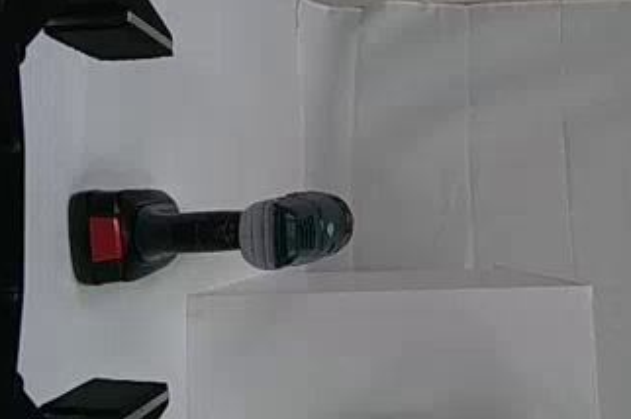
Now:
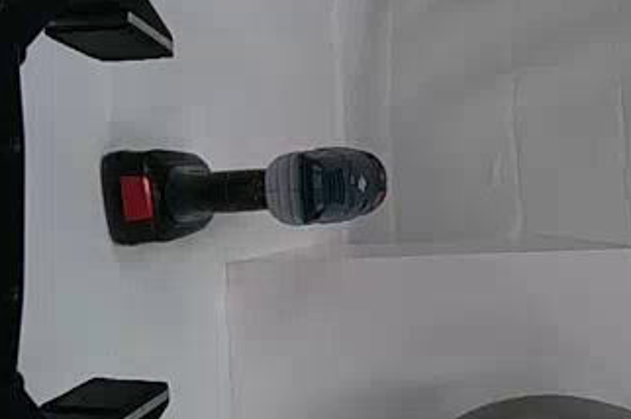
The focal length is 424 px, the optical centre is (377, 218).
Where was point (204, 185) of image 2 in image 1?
[174, 225]
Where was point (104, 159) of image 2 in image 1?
[73, 198]
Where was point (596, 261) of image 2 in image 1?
[542, 297]
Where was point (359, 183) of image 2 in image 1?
[328, 228]
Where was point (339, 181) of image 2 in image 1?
[311, 227]
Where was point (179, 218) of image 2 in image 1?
[146, 257]
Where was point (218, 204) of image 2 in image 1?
[188, 245]
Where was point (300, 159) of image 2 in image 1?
[275, 207]
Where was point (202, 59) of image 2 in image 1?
[172, 96]
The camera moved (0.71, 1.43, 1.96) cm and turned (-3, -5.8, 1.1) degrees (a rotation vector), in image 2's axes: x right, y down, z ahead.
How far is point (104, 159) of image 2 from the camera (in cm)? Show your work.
In image 1: (73, 198)
Lens distortion: small
Corrected for the turn = (73, 198) rotated by (3, 5.8, -1.1) degrees = (132, 183)
Parallax in x = 132 - 104 = 28 px
Pixels from centre = 132 - 377 = -245 px
Depth = (focal length * move right - pixels from centre * move ahead) / parallax = (424 * 0.71 - (-245) * 1.96) / 28 = (301.04 - (-480.2)) / 28 = 781.24 / 28 = 27.9 cm
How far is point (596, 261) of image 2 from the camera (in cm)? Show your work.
In image 1: (542, 297)
Lens distortion: small
Corrected for the turn = (542, 297) rotated by (3, 5.8, -1.1) degrees = (593, 274)
Parallax in y = 274 - 261 = 13 px
Pixels from centre = 274 - 218 = 56 px
Depth = (focal length * move down - pixels from centre * move ahead) / parallax = (424 * 1.43 - 56 * 1.96) / 13 = (606.32 - 109.76) / 13 = 496.56 / 13 = 38.2 cm
